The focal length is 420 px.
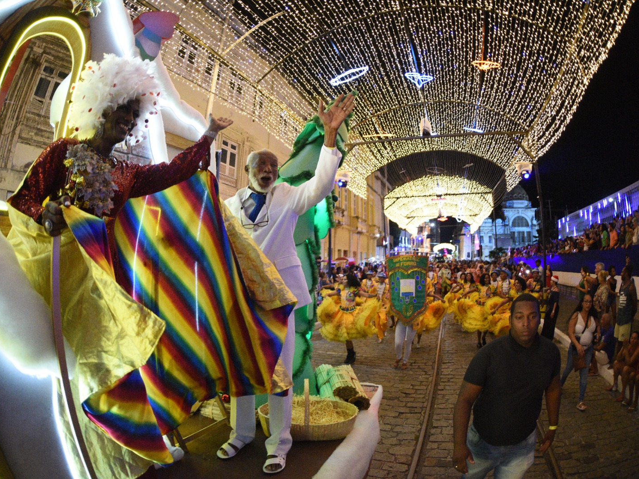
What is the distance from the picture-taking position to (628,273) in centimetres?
629

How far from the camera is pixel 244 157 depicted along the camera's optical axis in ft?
48.7

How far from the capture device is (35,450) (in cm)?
156

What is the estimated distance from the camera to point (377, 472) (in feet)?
11.4

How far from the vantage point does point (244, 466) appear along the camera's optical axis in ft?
7.71

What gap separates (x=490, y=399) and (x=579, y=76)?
680 cm

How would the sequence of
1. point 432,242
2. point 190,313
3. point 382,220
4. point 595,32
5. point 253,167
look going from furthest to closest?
point 432,242, point 382,220, point 595,32, point 253,167, point 190,313

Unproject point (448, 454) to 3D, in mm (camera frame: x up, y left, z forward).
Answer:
(-1961, -1174, 3888)

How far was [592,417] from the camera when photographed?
4849 millimetres

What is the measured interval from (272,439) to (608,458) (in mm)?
3117

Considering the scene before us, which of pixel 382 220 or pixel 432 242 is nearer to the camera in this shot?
pixel 382 220

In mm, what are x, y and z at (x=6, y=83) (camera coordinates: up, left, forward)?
(728, 1458, 1906)

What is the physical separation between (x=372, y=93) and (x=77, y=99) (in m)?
8.70

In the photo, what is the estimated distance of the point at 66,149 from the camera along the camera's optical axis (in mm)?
1870

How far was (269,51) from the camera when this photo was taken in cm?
667

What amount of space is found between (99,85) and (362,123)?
986 centimetres

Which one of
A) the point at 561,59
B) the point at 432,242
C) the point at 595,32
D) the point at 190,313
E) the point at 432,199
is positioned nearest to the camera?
the point at 190,313

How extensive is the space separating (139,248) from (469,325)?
28.3 ft

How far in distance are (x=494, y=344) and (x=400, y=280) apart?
229 inches

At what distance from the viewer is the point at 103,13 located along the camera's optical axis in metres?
2.49

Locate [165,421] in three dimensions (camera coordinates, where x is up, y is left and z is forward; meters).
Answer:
(-0.96, 0.81, 2.17)

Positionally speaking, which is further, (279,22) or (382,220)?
(382,220)

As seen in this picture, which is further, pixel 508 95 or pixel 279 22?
pixel 508 95
